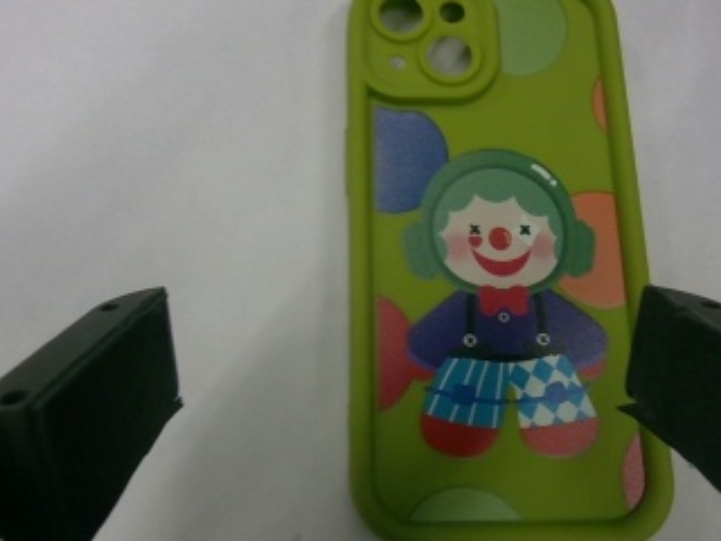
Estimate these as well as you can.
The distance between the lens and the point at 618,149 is 13 cm.
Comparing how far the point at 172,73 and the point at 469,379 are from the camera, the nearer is the point at 469,379.
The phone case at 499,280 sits 12 cm from the camera.
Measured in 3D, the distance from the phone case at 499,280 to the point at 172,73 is 11 cm.
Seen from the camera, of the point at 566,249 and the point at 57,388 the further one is the point at 566,249.
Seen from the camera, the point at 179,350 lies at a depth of 13 cm.
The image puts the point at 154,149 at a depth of 14 cm.
